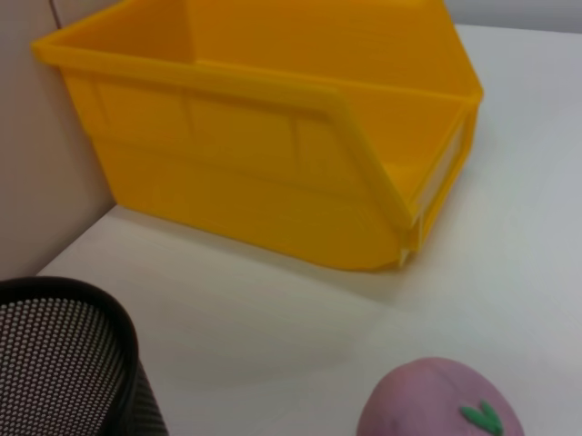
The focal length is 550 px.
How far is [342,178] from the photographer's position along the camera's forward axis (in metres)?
0.26

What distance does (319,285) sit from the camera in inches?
12.09

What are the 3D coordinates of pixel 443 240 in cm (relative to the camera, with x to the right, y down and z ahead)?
(9.3, 1.2, 32.8)

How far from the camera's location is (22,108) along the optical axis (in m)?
0.31

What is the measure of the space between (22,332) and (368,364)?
15.2 centimetres

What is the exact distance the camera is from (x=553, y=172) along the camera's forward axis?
37.2 centimetres

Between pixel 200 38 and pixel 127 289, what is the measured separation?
0.19 m

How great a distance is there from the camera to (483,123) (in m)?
0.43

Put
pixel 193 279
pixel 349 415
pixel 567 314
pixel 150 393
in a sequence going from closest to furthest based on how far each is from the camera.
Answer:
pixel 150 393 < pixel 349 415 < pixel 567 314 < pixel 193 279

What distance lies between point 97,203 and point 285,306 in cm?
15.5

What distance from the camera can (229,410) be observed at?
0.25 meters

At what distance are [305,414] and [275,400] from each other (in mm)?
15

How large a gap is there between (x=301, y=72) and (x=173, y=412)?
0.24m

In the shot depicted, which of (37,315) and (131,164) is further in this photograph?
(131,164)

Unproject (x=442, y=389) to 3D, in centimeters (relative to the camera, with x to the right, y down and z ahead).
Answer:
(5.5, 6.0, 19.7)

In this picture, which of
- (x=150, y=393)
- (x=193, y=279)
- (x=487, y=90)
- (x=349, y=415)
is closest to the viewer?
(x=150, y=393)

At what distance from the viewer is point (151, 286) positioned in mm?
317

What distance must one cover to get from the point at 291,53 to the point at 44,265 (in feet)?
0.69

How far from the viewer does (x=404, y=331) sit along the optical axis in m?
0.28

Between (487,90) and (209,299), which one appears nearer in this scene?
(209,299)

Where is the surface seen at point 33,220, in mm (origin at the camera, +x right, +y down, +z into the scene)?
(-147, 0, 326)

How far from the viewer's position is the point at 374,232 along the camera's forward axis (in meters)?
0.28
